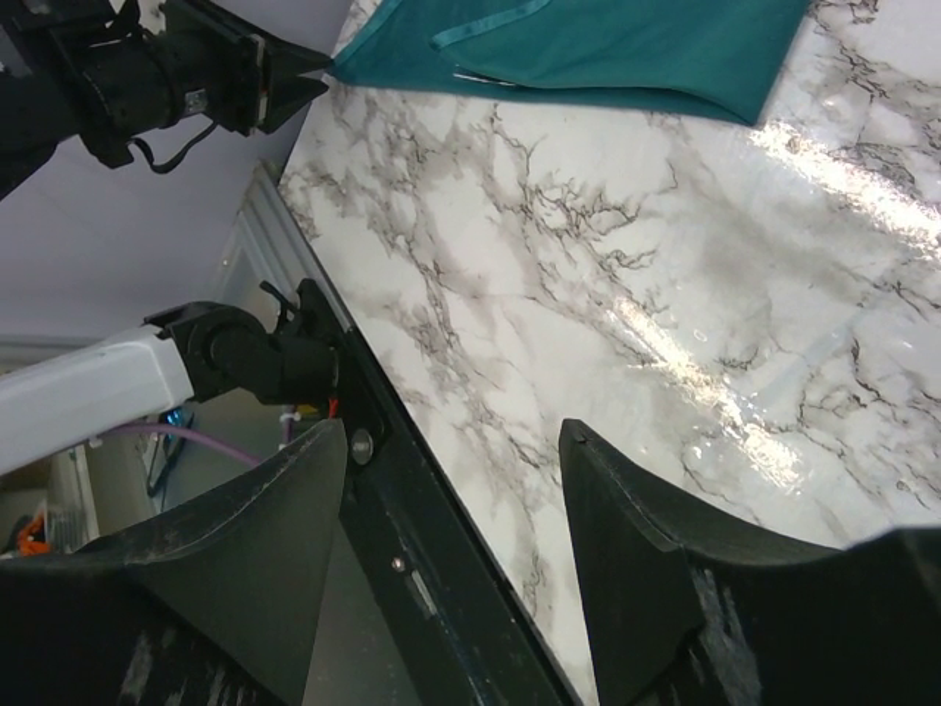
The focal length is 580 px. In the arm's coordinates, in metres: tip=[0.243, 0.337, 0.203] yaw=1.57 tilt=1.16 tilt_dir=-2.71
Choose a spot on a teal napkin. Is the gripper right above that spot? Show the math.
Teal napkin: at (694, 58)
Going straight down, the gripper lands at: (731, 423)
Gap right in the image ≈ 0.000 m
Gap up in the image ≈ 0.185 m
Image right, in the arm's axes = (cos(yaw), sin(yaw)) = (cos(1.57), sin(1.57)) = (0.001, 1.000)
Image up, in the arm's axes = (-sin(yaw), cos(yaw)) = (-1.000, 0.001)
Move = gap right × image right + gap up × image up = 0.000 × (0.001, 1.000) + 0.185 × (-1.000, 0.001) = (-0.185, 0.000) m
Goal = tip + move = (0.243, 0.337) + (-0.185, 0.000) = (0.058, 0.337) m
Distance to move = √((-0.185)² + 0.000²) = 0.185 m
Lined up (within 0.02 m)? 0.185 ≥ 0.02, so no
